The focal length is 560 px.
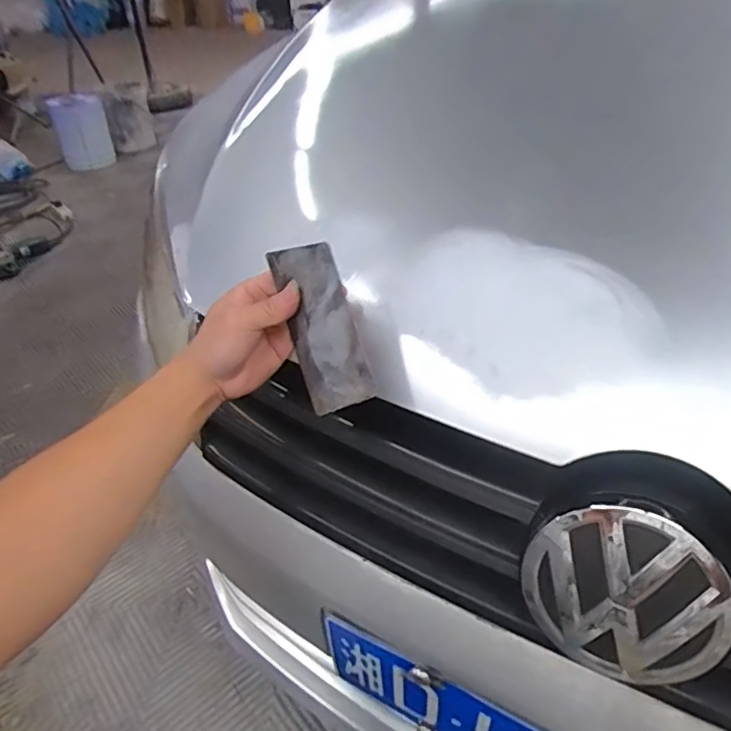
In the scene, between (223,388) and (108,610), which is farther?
(108,610)

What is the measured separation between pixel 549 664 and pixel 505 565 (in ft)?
0.260

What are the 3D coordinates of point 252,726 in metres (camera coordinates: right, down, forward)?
(-0.178, 0.569, 0.888)

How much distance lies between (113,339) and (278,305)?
1.565 metres

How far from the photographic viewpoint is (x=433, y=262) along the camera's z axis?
0.456m

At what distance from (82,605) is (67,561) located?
82.8 centimetres

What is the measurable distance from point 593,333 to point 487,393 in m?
0.082

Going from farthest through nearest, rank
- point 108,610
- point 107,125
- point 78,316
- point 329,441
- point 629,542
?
point 107,125 > point 78,316 > point 108,610 > point 329,441 > point 629,542

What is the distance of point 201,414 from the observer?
17.09 inches

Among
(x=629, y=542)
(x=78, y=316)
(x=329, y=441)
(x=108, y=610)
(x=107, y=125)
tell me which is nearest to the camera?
(x=629, y=542)

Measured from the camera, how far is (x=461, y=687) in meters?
0.462

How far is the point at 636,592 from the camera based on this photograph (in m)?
0.366

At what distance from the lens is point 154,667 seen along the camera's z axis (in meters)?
0.969

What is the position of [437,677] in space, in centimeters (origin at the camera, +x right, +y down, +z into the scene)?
(6.0, 25.9, 46.8)

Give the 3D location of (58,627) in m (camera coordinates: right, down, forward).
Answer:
(-0.550, 0.469, 1.009)

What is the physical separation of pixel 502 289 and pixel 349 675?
1.375 feet

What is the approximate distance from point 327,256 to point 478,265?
0.118 meters

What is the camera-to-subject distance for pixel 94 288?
1.723 m

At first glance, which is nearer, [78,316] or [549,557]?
[549,557]

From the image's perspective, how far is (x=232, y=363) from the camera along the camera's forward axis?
43.2 cm

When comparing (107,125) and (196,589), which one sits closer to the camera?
(196,589)

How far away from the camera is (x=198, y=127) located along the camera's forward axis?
2.539ft

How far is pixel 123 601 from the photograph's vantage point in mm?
1064
